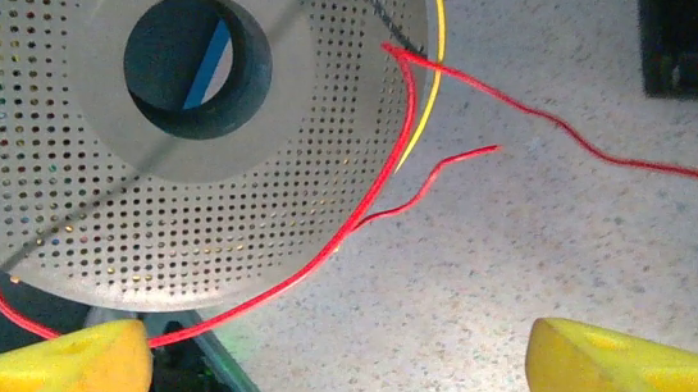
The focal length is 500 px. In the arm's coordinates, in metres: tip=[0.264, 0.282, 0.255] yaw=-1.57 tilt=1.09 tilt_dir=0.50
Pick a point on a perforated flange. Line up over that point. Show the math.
Perforated flange: pixel (59, 167)
Where the gripper would land: (656, 371)
Error right in the picture ≈ -0.107 m
Error up in the picture ≈ 0.061 m
Picture right, in the arm's axes = (cos(yaw), sin(yaw)) = (cos(-1.57), sin(-1.57)) = (0.001, -1.000)
Picture up, in the arm's axes = (-sin(yaw), cos(yaw)) = (1.000, 0.001)
Move = error right × picture right + error up × picture up = -0.107 × (0.001, -1.000) + 0.061 × (1.000, 0.001) = (0.061, 0.107) m
Goal = tip + move = (0.264, 0.282) + (0.061, 0.107) = (0.325, 0.389) m
Distance to move = √(0.061² + 0.107²) = 0.123 m
Lined up before moving (within 0.02 m)? 0.123 ≥ 0.02, so no
